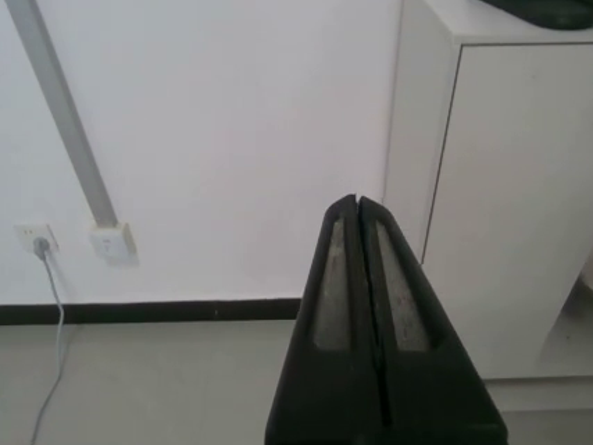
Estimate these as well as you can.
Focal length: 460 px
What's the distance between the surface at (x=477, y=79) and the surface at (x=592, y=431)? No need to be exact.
657 mm.
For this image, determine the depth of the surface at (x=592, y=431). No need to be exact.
700 mm.
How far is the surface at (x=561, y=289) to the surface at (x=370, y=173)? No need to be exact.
304 mm.
